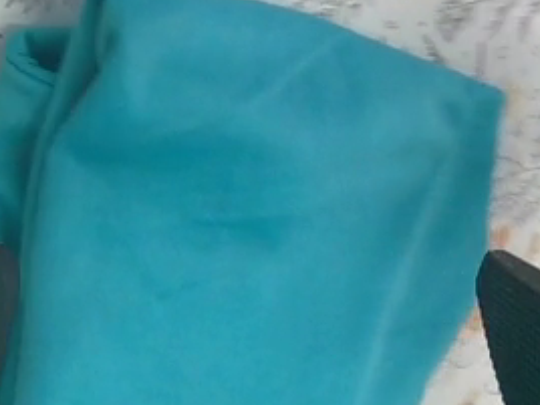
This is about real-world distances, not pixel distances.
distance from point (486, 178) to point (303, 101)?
12.6 cm.

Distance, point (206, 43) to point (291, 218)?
7.7 cm.

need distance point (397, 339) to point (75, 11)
19.5 cm.

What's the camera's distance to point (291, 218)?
27.3 cm.

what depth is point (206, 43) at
22.0 cm.

